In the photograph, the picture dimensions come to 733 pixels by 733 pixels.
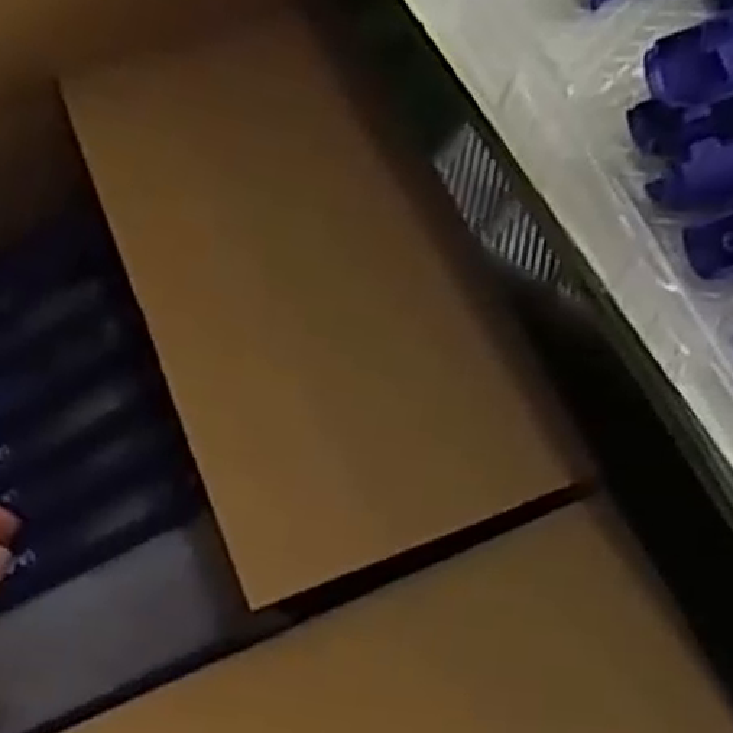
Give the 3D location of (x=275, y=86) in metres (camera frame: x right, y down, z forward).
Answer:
(-0.055, -0.168, 0.668)

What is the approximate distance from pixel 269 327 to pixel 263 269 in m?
0.040

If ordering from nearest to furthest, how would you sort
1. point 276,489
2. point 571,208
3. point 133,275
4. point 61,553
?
point 571,208
point 276,489
point 133,275
point 61,553

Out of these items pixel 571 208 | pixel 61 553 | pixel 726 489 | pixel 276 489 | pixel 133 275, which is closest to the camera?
pixel 726 489

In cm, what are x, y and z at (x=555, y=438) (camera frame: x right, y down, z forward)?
(9.6, 3.7, 55.8)

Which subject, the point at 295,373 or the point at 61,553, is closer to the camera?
the point at 295,373

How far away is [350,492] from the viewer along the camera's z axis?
1.769 feet

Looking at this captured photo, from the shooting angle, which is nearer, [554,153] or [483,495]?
[554,153]

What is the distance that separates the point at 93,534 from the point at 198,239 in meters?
0.196

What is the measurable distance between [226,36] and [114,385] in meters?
0.226

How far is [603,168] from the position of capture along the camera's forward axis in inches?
17.83

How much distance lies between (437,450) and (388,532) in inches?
2.00

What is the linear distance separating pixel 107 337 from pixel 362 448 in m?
0.249

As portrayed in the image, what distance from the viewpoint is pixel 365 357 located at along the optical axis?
58.1 cm

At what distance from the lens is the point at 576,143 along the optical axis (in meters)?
0.448

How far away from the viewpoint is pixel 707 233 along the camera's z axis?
0.424 metres

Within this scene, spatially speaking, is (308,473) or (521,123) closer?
(521,123)

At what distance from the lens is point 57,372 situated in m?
0.711

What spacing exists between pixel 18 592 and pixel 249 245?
0.814ft

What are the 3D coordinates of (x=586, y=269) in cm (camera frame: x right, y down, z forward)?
(9.0, -3.9, 44.9)

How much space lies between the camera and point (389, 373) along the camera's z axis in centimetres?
57.6

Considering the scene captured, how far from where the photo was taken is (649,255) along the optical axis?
0.429m

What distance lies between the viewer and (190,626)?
0.660 m
